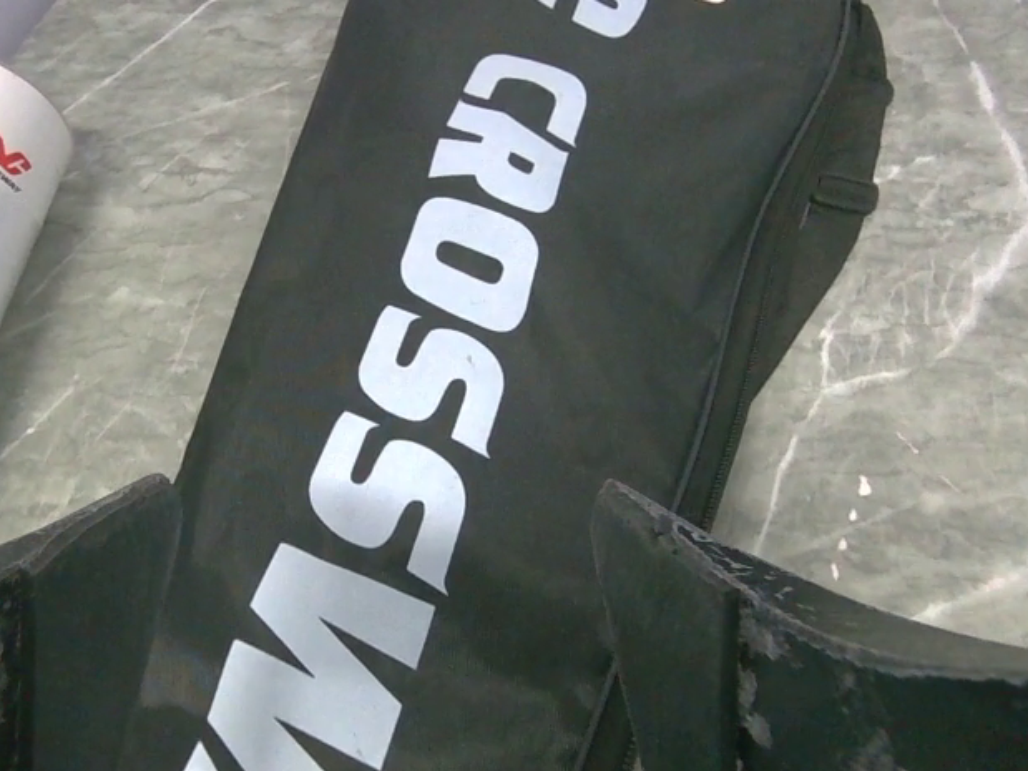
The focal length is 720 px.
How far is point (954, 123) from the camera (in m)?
0.290
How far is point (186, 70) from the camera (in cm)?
35.7
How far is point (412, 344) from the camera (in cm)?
23.5
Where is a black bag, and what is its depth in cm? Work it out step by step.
Pixel: (573, 206)
Endpoints: (238, 306), (723, 484)
Size in pixels = √((723 − 238)² + (484 − 306)²) = 517 px
Physical size ≈ 17.1 cm
Depth = focal length × physical size / size in pixels = 720 × 17.1 / 517 = 23.8 cm
